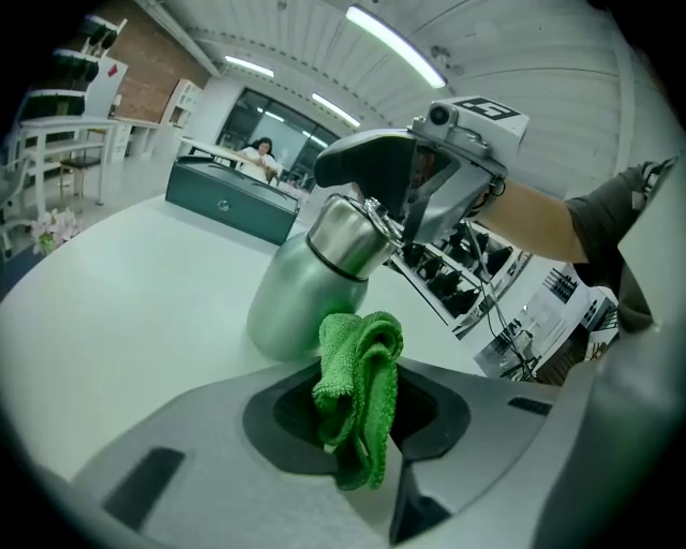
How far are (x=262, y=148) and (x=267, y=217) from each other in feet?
8.807

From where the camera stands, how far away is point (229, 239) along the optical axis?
0.713 ft

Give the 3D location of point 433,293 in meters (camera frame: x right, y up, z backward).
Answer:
(0.875, -0.196, -1.598)

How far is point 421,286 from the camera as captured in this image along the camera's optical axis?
68.77 inches

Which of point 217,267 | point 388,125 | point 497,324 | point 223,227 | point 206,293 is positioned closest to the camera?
point 206,293

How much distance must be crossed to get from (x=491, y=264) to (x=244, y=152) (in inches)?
128.03

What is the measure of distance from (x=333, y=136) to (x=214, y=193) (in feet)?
19.285

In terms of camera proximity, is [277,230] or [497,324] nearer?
[277,230]

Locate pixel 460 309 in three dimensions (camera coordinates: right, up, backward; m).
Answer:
(0.948, -0.300, -1.233)

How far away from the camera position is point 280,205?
0.852 ft

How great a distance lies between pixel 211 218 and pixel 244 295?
7.00 inches

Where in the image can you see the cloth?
(358,374)

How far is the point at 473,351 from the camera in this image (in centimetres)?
136.7

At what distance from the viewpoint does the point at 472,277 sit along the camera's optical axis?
125.1cm

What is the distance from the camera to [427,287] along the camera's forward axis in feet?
5.574

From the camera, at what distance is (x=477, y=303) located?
1106mm

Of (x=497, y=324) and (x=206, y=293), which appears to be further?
(x=497, y=324)

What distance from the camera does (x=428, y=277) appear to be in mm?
1608
